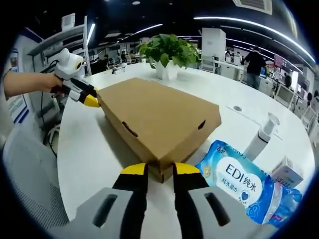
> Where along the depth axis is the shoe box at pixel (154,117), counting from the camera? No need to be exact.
Somewhere near 165 mm.
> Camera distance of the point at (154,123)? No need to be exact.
Estimated at 152 mm.
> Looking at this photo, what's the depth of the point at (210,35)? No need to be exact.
3528 mm, roughly.
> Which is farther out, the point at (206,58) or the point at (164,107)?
It would be the point at (206,58).
